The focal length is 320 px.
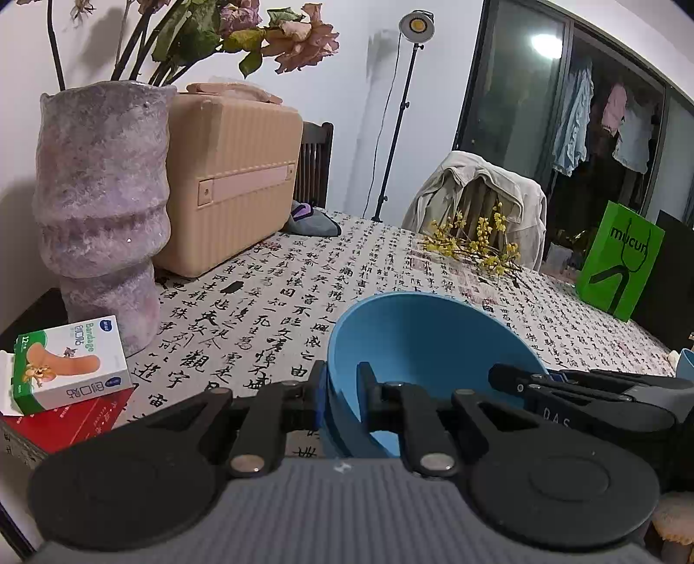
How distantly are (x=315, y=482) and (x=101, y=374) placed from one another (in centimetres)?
20.6

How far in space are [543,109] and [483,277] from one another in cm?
193.8

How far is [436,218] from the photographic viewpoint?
1354 mm

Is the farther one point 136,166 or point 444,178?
point 444,178

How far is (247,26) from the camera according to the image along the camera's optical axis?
0.23 meters

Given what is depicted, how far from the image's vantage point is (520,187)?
1.24m

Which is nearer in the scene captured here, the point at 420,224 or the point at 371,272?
the point at 371,272

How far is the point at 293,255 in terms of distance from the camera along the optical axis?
1.801 feet

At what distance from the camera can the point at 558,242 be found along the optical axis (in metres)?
3.33

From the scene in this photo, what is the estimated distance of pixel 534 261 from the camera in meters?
1.31

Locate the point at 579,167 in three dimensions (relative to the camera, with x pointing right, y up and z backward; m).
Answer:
(2.548, 1.315, -2.650)

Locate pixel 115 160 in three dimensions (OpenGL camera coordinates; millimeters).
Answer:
(-166, 93, -179)

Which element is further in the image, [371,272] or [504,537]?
[371,272]

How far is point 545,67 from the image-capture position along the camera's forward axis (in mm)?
1543

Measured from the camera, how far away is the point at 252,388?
278 millimetres

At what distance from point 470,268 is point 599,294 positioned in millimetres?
395

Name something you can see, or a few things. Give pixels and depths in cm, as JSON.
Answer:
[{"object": "blue bowl", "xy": [425, 343], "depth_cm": 23.8}, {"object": "beige case", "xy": [234, 182], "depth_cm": 40.3}, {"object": "vase", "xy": [102, 208], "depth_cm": 18.4}, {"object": "bandage box", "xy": [70, 362], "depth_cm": 17.0}]

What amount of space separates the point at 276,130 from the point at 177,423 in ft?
1.59
